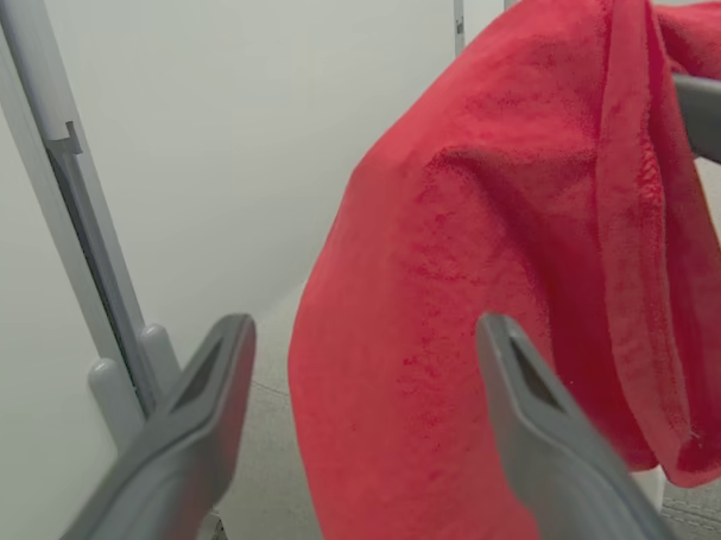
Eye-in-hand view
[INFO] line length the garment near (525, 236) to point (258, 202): 29.9 inches
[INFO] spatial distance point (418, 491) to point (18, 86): 22.8 inches
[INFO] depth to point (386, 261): 6.9 inches
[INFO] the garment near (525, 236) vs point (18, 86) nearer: The garment near (525, 236)
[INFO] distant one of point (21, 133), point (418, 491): Point (21, 133)
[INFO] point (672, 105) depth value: 6.0 inches
